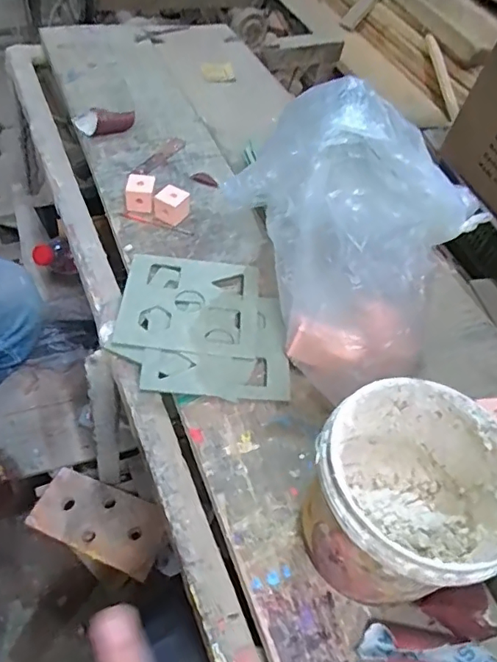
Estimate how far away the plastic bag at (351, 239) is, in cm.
45.1
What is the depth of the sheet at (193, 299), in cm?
54.7
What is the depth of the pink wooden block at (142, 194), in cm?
63.3
